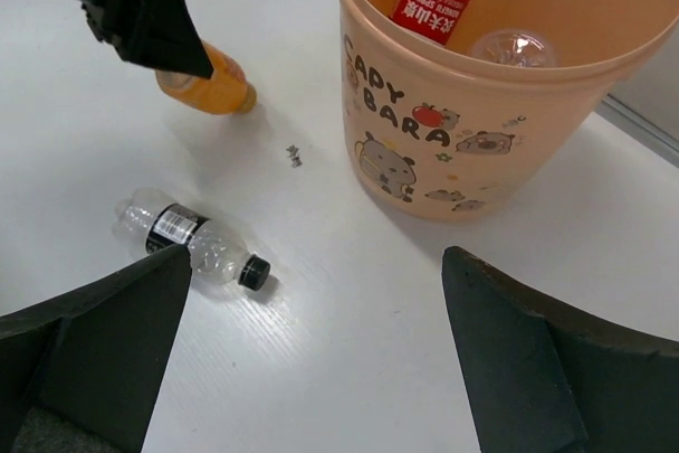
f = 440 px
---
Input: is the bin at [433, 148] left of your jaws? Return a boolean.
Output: False
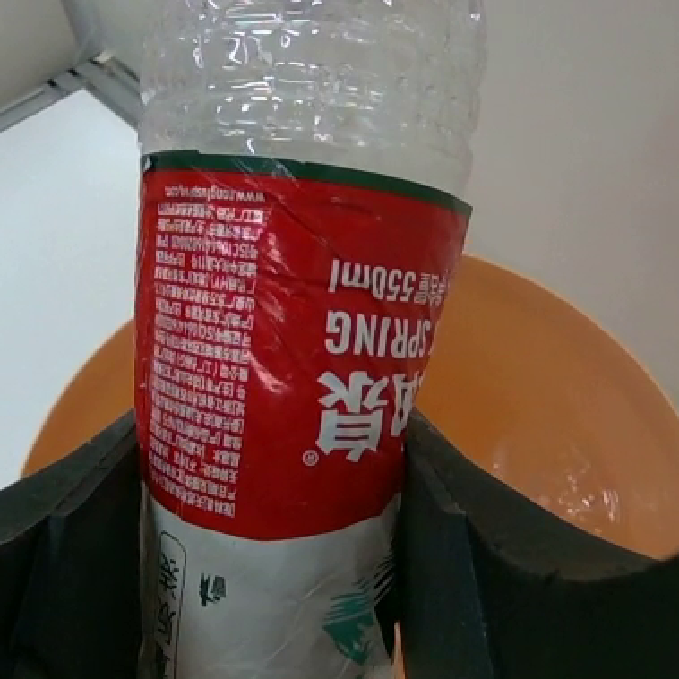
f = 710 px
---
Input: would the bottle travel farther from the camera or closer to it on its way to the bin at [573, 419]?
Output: farther
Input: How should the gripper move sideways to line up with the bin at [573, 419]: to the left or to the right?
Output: right
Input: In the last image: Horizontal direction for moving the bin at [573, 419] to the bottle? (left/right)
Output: left
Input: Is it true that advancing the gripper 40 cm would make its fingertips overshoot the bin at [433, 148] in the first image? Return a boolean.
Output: True
